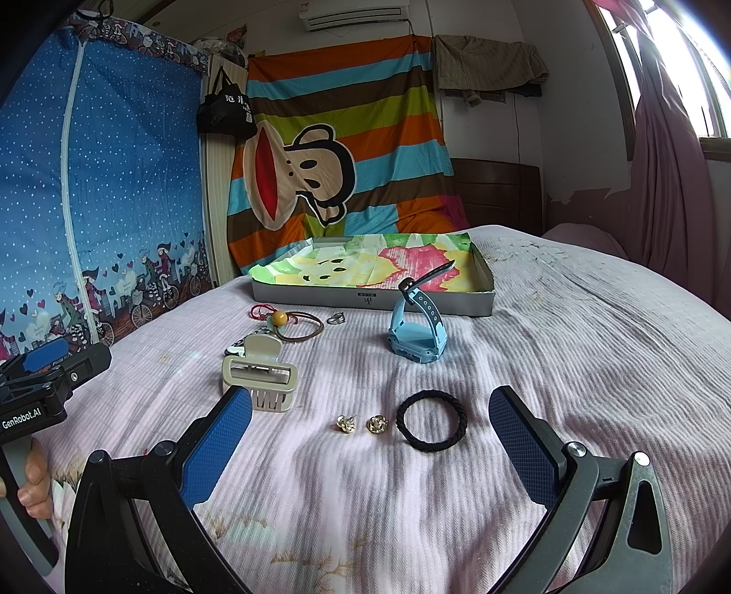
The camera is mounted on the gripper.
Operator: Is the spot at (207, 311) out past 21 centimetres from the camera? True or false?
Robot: true
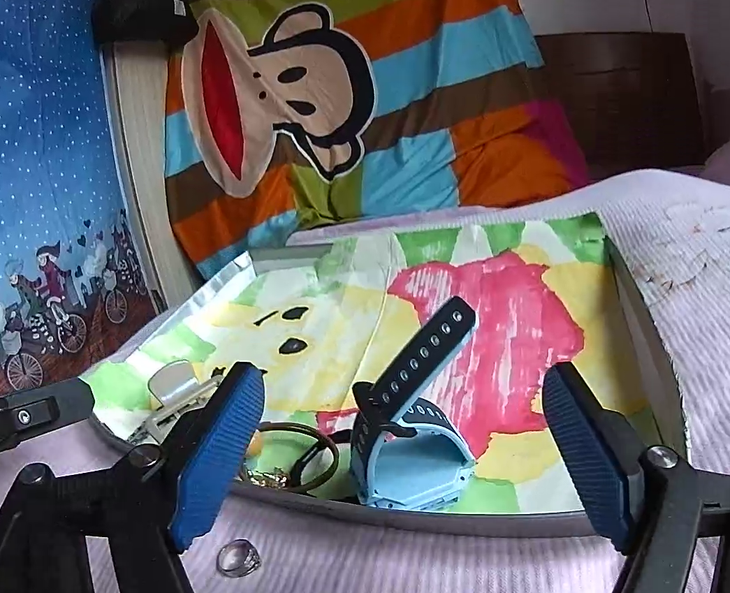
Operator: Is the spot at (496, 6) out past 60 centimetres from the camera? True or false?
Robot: true
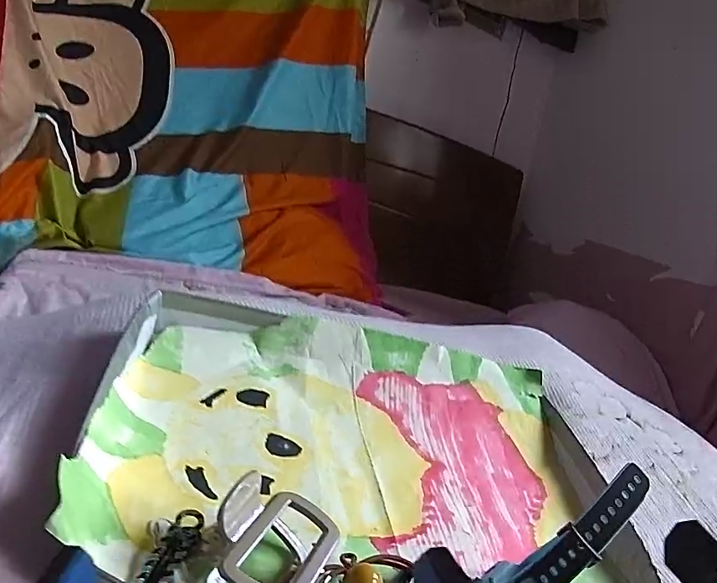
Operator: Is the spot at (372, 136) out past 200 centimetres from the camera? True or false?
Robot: false
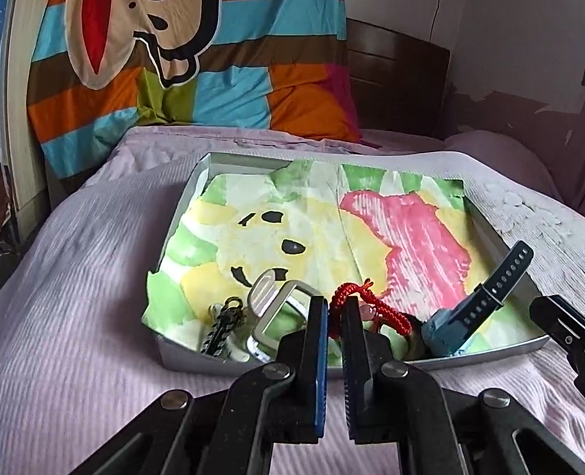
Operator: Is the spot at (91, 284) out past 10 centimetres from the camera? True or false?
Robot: true
